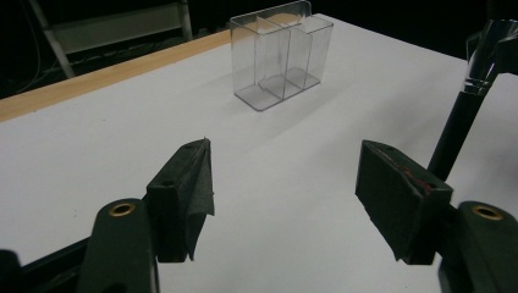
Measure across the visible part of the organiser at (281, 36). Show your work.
True span ~ 13.1 cm
Opposite edges: (233, 67), (328, 44)
Apparent span = sqrt((328 - 233)**2 + (67 - 44)**2) = 98 px
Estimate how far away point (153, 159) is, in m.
0.28
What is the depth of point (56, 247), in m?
0.21
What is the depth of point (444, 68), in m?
0.45
